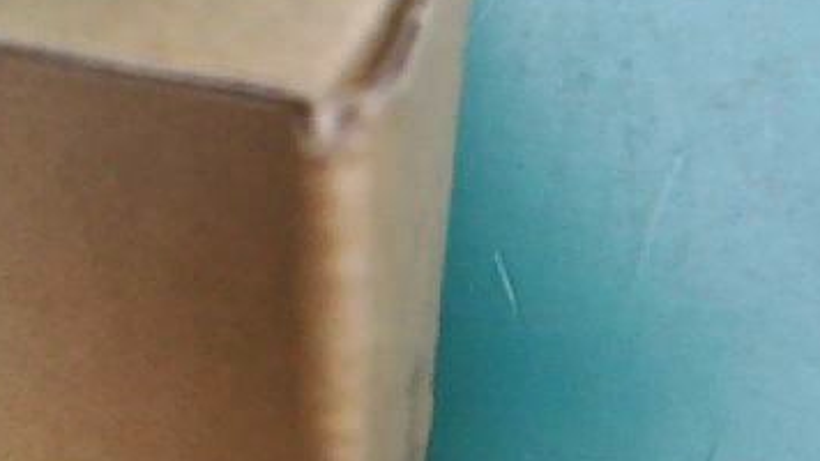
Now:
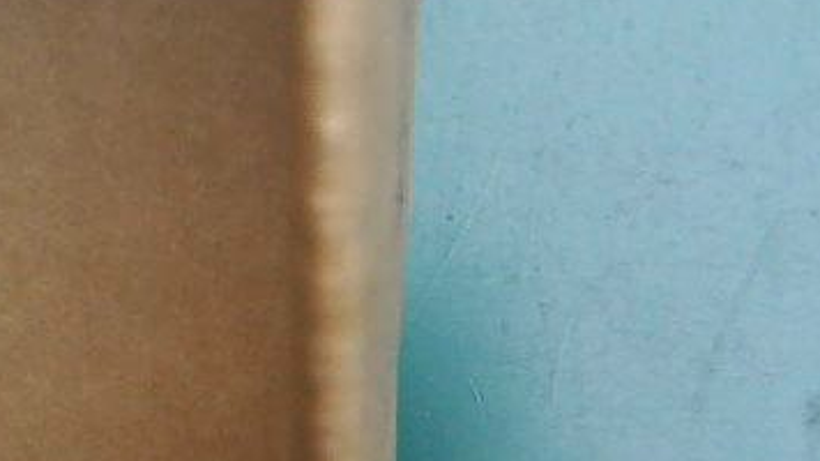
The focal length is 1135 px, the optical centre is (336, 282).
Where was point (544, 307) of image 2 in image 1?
[637, 136]
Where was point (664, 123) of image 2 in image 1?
out of view
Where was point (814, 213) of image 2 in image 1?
out of view
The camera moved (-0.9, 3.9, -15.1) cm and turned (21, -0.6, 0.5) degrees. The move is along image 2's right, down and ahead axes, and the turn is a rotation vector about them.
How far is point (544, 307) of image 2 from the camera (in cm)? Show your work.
In image 1: (637, 136)
Lens distortion: small
Corrected for the turn = (637, 136) rotated by (-21, 0.6, -0.5) degrees = (657, 555)
Shift in y = 555 - 307 = 248 px
Pixels from centre = 555 - 282 = 273 px
Depth = (focal length × move down - pixels from centre × move ahead) / shift = (1135 × 3.9 - 273 × (-15.1)) / 248 = (4426.5 - (-4122.3)) / 248 = 8548.8 / 248 = 34.5 cm
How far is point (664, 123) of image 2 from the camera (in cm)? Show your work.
In image 1: out of view, so can't triangulate
Depth by eye ≈ 35.0 cm
